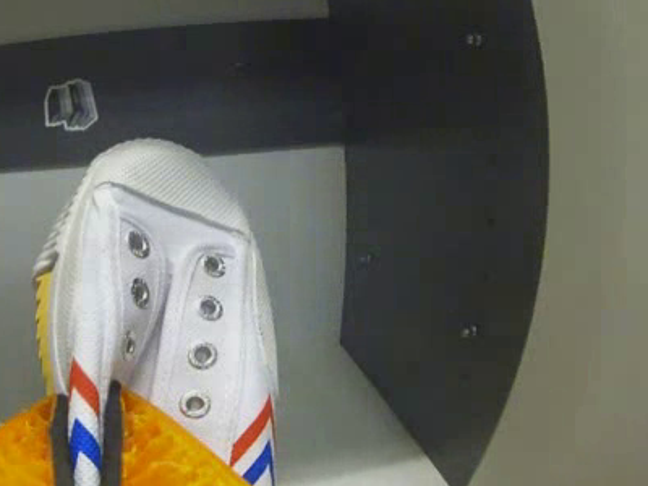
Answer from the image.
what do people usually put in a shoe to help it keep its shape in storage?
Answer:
A shoe tree or crumpled paper
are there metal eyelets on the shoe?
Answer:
Yes, it has silver metal eyelets down both sides of the opening.
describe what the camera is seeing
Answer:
A white lace-less sneaker with red and blue stripes is by the orange gripper, over a pale grey surface with dark panels around it.
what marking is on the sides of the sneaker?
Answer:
Red and blue slanted stripes
Need to know the nearer one: the spot at (251, 347) or the spot at (65, 86).
Answer:
The spot at (251, 347).
